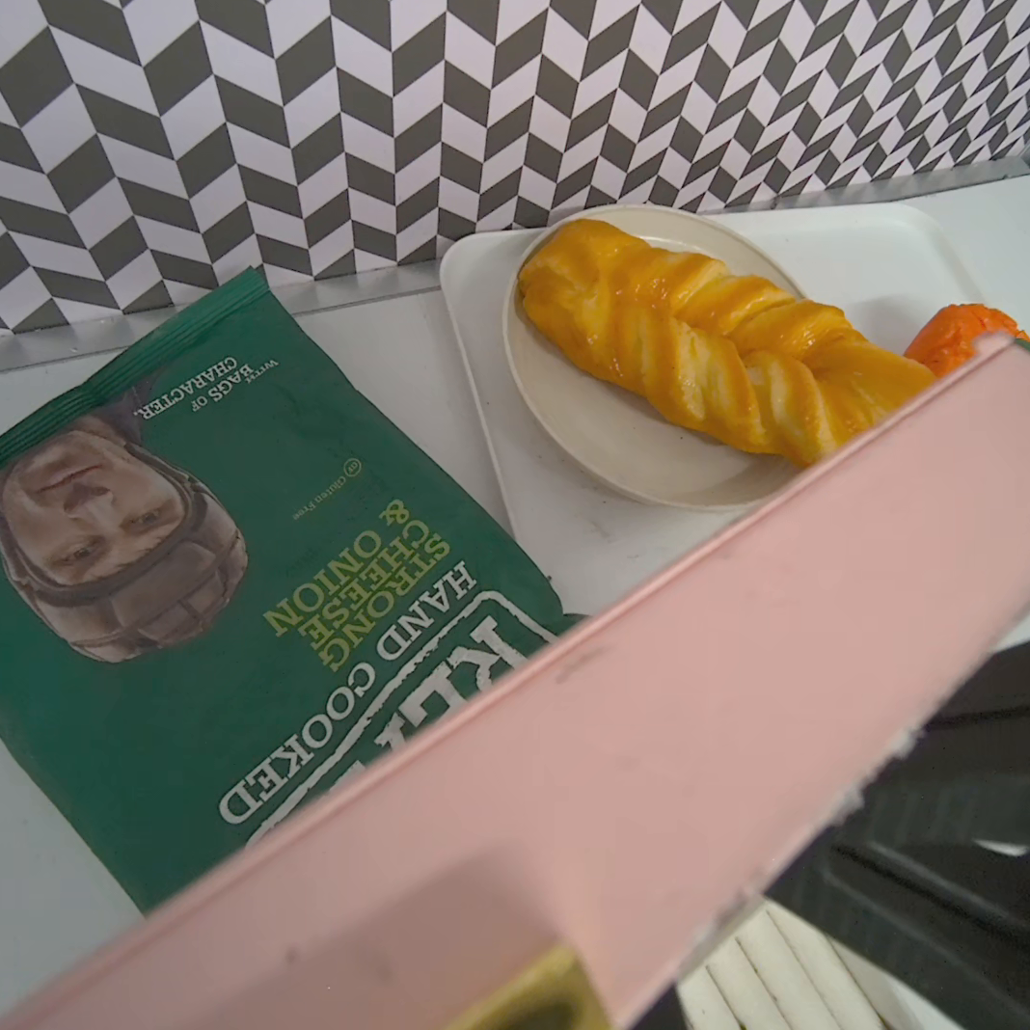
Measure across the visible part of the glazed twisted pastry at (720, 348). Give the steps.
True size ≈ 9.3 cm
Edge pixels: (687, 429), (751, 275)
Size in the image = √((751 − 687)² + (429 − 275)²) = 167 px
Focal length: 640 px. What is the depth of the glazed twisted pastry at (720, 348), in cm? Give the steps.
Depth = focal length × true size / size in the image = 640 × 9.3 / 167 = 35.6 cm
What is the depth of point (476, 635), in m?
0.289
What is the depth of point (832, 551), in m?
0.080
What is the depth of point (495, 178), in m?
0.365
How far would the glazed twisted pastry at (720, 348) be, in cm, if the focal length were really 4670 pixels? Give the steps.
Depth = focal length × true size / size in the image = 4670 × 9.3 / 167 = 260.1 cm
